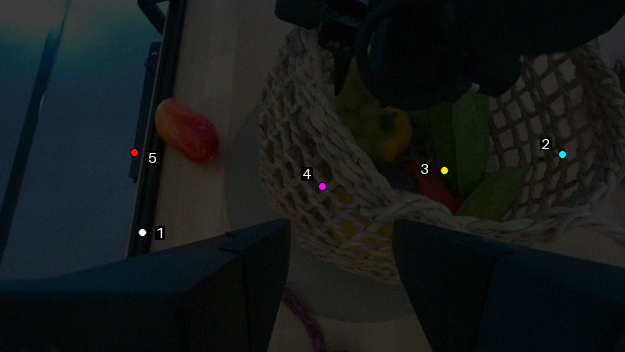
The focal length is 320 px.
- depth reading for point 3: 35.0cm
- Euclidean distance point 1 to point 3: 40.8cm
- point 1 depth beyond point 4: 20.7cm
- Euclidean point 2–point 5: 99.7cm
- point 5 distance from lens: 93.1cm
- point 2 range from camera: 32.4cm
